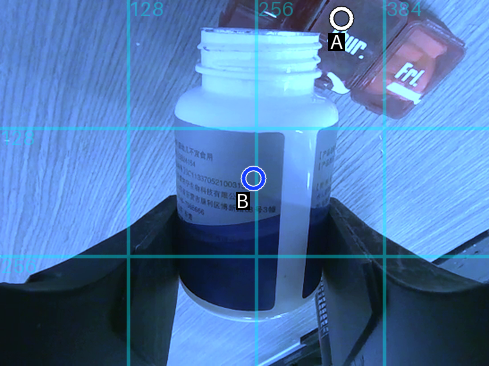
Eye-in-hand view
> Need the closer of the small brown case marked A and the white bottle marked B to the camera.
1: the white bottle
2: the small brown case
1
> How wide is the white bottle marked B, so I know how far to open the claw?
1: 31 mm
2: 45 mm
2
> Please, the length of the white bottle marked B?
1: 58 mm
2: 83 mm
2
